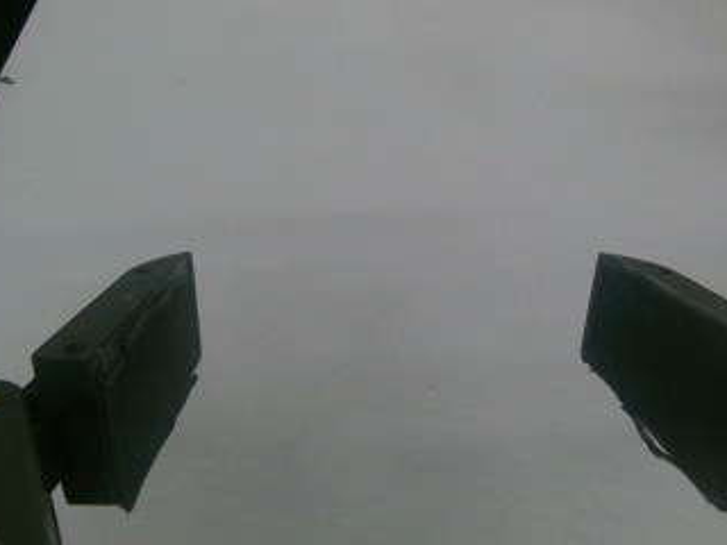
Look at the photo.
<question>Q: distance between the spot at (294,153) and the spot at (378,319)?
Options: 7.8 centimeters | 1.7 centimeters | 0.8 centimeters | 3.7 centimeters</question>
<answer>7.8 centimeters</answer>
<question>Range to the spot at (294,153)?
Options: 9.3 centimeters | 18.9 centimeters</question>
<answer>18.9 centimeters</answer>
<question>What's the 3D distance the spot at (364,275) to the spot at (637,80)?
Options: 6.7 centimeters | 27.1 centimeters | 10.7 centimeters | 17.0 centimeters</question>
<answer>17.0 centimeters</answer>
<question>What depth does the camera see the spot at (364,275) at?
Options: 15.8 centimeters | 34.4 centimeters | 7.3 centimeters | 75.0 centimeters</question>
<answer>15.8 centimeters</answer>
<question>How far off is the spot at (703,169) from the spot at (223,384)?
Options: 30.2 centimeters | 19.5 centimeters</question>
<answer>19.5 centimeters</answer>
